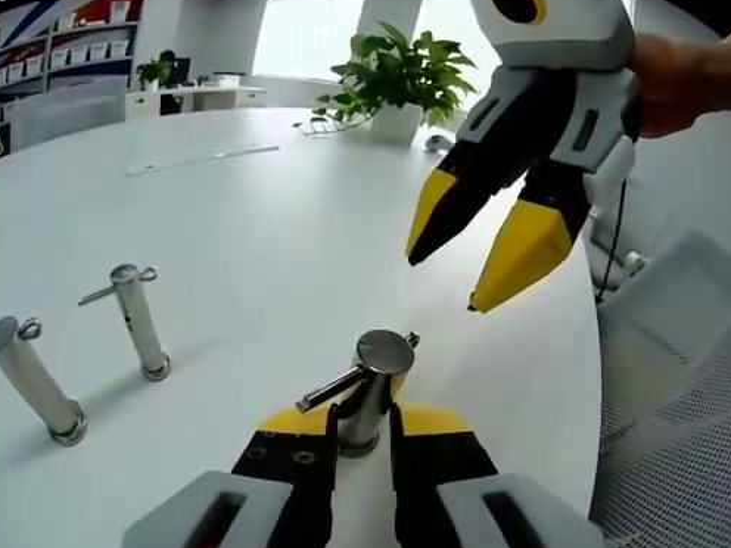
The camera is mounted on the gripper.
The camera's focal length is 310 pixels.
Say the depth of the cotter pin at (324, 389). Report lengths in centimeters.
8.7 centimeters.

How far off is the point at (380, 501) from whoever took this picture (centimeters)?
10.8 centimeters.

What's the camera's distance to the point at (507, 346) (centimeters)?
21.0 centimeters.

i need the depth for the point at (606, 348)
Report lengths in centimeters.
23.0 centimeters.

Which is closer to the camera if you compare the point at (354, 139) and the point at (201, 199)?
The point at (201, 199).

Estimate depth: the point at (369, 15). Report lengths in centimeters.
219.9 centimeters.

